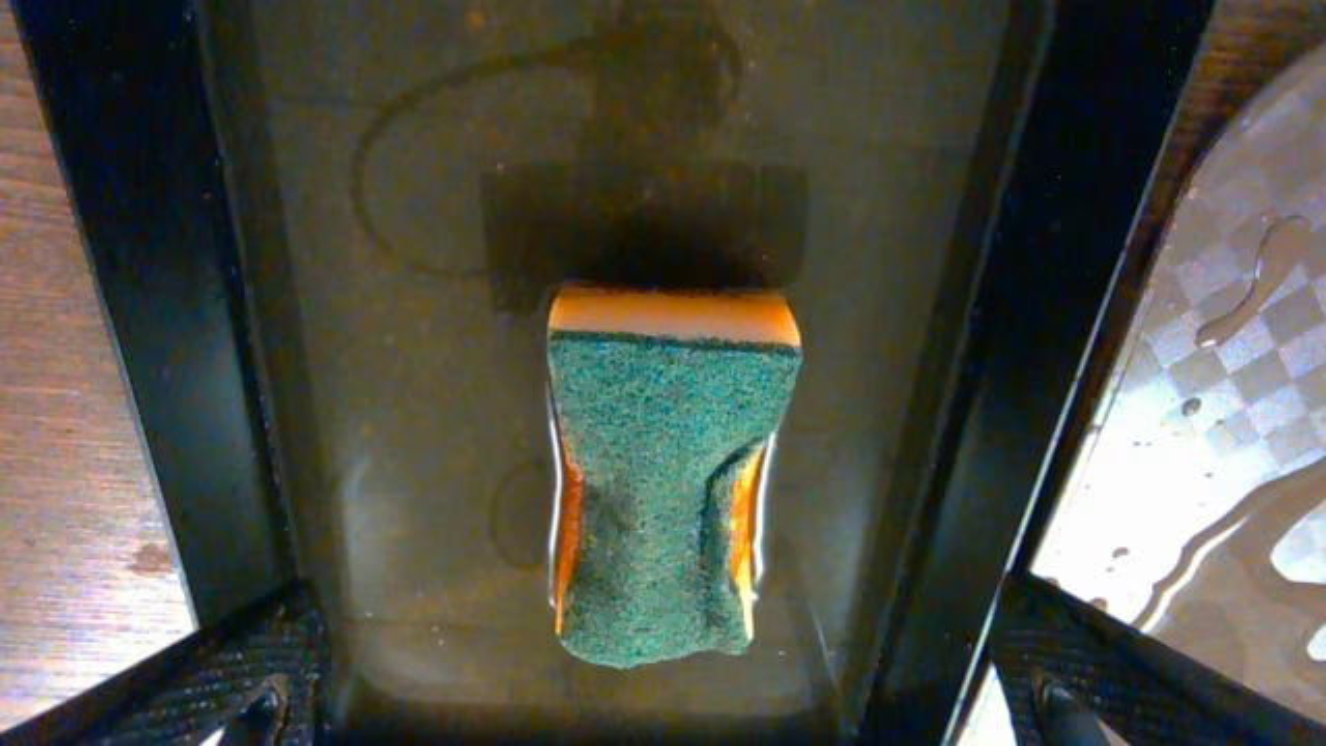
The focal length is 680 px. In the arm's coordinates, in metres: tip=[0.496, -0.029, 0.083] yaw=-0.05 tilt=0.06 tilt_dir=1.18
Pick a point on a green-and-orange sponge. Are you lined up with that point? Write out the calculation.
Green-and-orange sponge: at (661, 498)
Where the gripper would land: (656, 433)
Offset right in the image ≈ 0.001 m
Offset up in the image ≈ -0.017 m
Image right, in the arm's axes = (cos(yaw), sin(yaw)) = (cos(-0.05), sin(-0.05)) = (0.999, -0.050)
Image up, in the arm's axes = (-sin(yaw), cos(yaw)) = (0.050, 0.999)
Move = offset right × image right + offset up × image up = 0.001 × (0.999, -0.050) + (-0.017) × (0.050, 0.999) = (0.000, -0.017) m
New position = tip + move = (0.496, -0.029) + (0.000, -0.017) = (0.496, -0.046) m
Length of the move = √(0.000² + (-0.017)²) = 0.017 m
Lined up (within 0.02 m)? 0.017 < 0.02, so yes
